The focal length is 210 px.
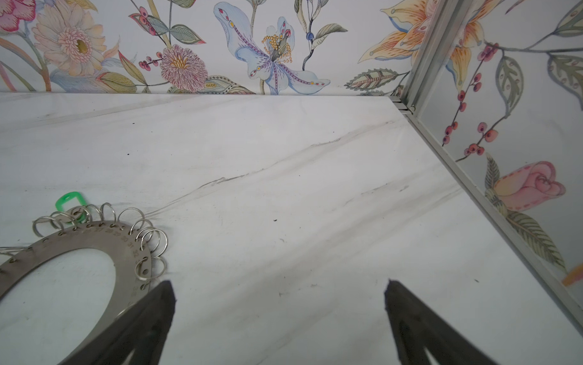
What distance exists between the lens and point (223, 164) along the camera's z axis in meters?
0.270

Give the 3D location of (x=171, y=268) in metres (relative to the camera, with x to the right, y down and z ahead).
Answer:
(-0.104, 0.069, 0.182)

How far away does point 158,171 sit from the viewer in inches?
10.04

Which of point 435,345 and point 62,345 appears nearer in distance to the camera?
point 435,345

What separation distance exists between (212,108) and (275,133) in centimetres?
13.0

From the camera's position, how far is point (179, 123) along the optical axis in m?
0.328

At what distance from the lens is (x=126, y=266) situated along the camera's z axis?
0.179 metres

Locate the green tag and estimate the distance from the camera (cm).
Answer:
[68,197], 22.0 cm

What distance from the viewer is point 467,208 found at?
0.247 meters

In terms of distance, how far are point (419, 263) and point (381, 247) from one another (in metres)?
0.032

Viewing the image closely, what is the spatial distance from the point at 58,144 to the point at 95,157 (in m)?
0.071

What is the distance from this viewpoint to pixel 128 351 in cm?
6.8

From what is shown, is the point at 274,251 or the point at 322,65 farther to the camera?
the point at 322,65

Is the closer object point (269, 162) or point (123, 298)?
point (123, 298)

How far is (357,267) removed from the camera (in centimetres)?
19.5

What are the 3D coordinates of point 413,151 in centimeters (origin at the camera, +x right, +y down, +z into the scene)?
(16.9, -4.1, 31.1)

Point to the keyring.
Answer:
(79,238)

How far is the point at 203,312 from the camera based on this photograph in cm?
16.3

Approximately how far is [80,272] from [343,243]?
0.230 metres
